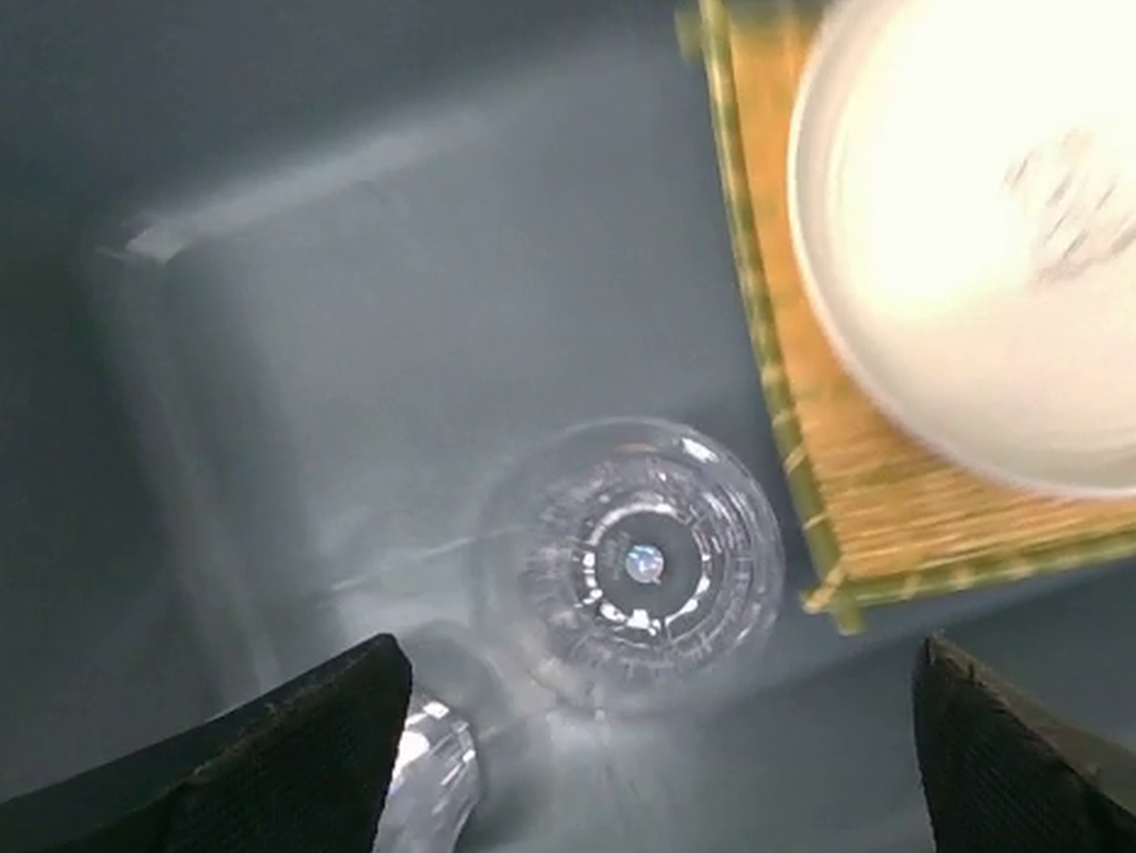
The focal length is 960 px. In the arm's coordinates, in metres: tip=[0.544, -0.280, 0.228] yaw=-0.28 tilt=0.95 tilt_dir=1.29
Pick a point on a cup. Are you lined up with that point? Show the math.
Cup: at (632, 559)
Spot straight below the gripper: (680, 623)
Error right in the image ≈ -0.017 m
Error up in the image ≈ 0.023 m
Image right, in the arm's axes = (cos(yaw), sin(yaw)) = (cos(-0.28), sin(-0.28)) = (0.961, -0.276)
Image up, in the arm's axes = (-sin(yaw), cos(yaw)) = (0.276, 0.961)
Move = error right * image right + error up * image up = -0.017 * (0.961, -0.276) + 0.023 * (0.276, 0.961) = (-0.010, 0.027) m
Goal = tip + move = (0.544, -0.280) + (-0.010, 0.027) = (0.534, -0.253) m
Distance to move = sqrt((-0.010)^2 + 0.027^2) = 0.029 m
Lined up (within 0.02 m)? 0.029 >= 0.02, so no
